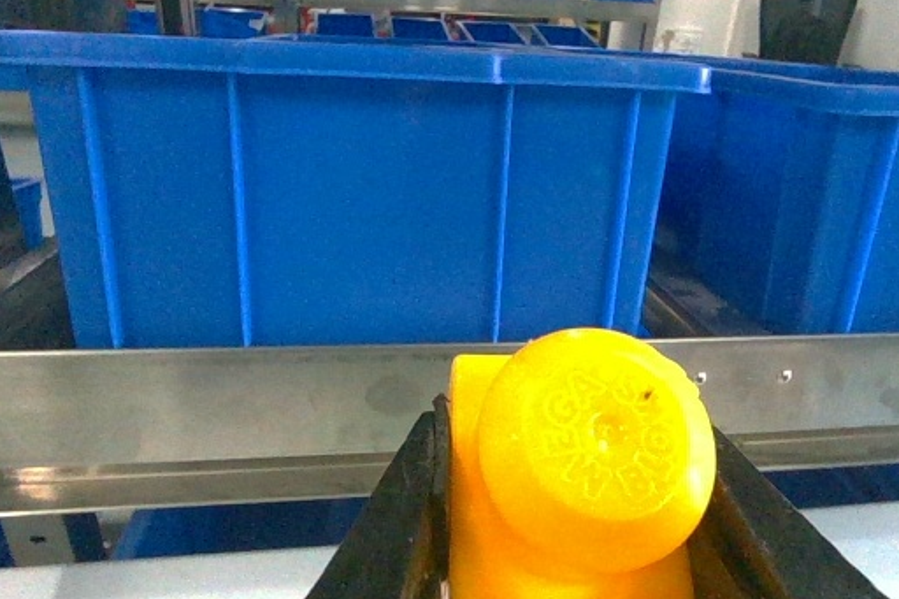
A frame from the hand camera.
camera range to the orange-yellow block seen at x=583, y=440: 0.07 m.
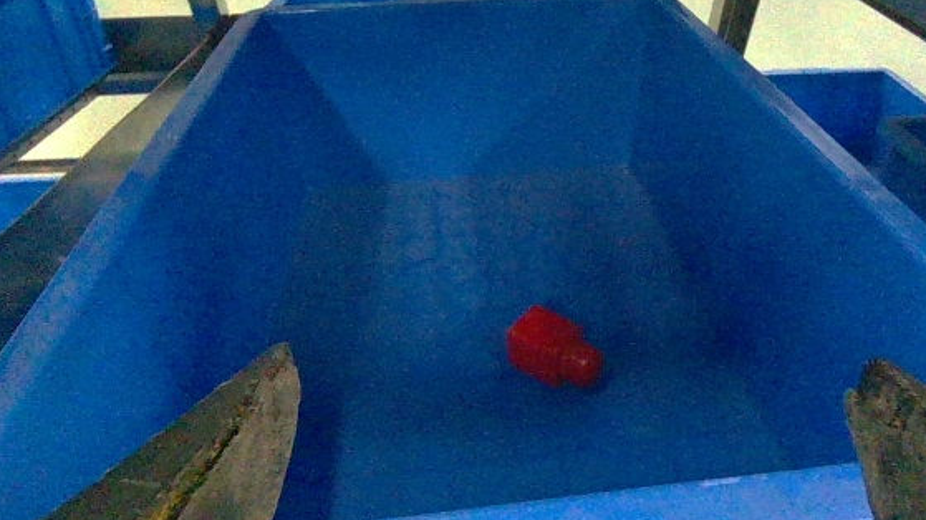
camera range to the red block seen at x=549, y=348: 0.41 m.
